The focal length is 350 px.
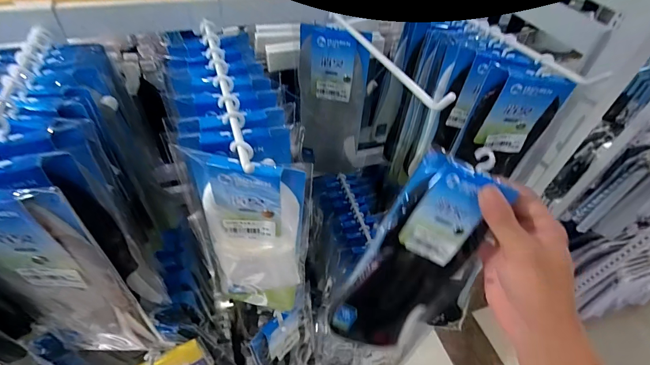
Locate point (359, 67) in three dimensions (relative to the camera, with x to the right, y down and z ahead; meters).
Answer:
(0.044, -0.146, 0.436)

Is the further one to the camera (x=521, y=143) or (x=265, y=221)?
(x=521, y=143)

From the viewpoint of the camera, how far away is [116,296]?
0.935ft

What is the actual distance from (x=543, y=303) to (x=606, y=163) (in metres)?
1.247

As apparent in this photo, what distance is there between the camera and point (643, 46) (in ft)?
1.140

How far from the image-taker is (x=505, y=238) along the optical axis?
0.279 metres

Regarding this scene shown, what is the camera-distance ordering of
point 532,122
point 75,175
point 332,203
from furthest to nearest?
1. point 332,203
2. point 532,122
3. point 75,175

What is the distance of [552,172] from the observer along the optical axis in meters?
0.474

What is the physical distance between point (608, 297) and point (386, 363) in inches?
40.04

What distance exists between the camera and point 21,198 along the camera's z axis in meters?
0.204

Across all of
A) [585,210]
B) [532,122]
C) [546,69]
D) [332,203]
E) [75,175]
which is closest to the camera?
[75,175]

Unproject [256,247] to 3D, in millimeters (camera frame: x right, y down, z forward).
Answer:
(-65, 62, 327)

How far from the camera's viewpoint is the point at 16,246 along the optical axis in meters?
0.235

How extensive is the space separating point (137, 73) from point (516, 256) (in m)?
0.510

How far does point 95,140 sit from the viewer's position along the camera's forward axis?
287 millimetres

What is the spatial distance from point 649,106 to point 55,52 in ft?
4.608

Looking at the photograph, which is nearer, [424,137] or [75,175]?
[75,175]

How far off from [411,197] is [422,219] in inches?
0.90

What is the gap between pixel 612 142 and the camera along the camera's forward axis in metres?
1.176

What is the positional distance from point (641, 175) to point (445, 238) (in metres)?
1.227

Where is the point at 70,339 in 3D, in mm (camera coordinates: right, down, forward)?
(-275, 170, 373)

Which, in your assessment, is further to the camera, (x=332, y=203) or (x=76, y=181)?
(x=332, y=203)

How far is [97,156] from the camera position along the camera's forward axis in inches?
11.39
